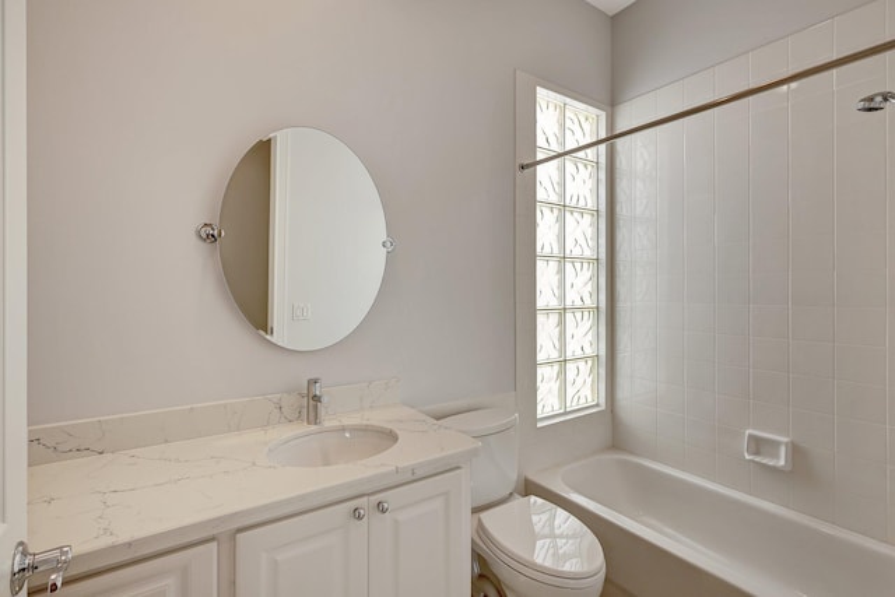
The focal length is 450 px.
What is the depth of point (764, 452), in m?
1.847
